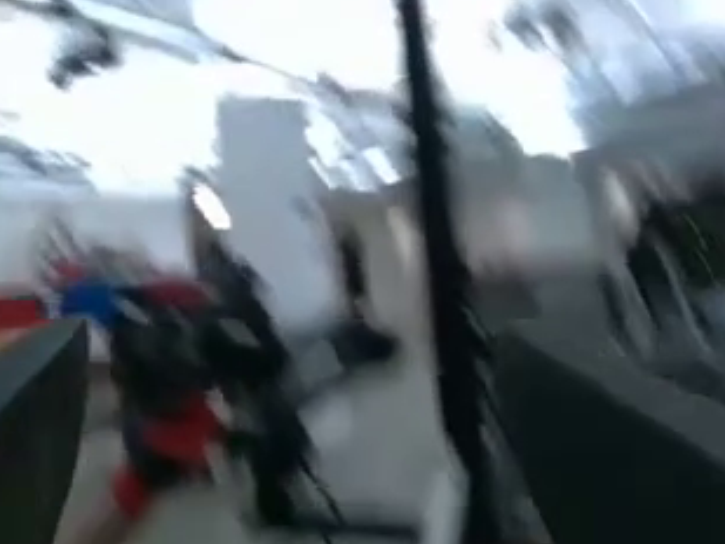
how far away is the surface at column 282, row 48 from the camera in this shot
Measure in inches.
191.2 inches
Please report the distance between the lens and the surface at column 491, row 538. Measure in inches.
31.9 inches
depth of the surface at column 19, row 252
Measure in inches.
152.6 inches
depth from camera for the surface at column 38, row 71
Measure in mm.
4034 millimeters
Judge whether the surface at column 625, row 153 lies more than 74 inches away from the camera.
yes
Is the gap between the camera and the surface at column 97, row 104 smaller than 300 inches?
yes
